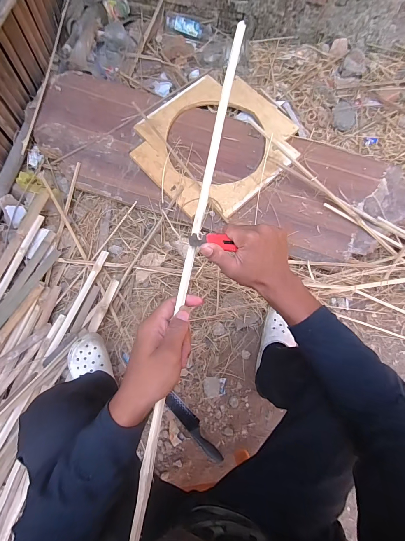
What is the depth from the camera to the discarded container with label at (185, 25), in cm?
108.0
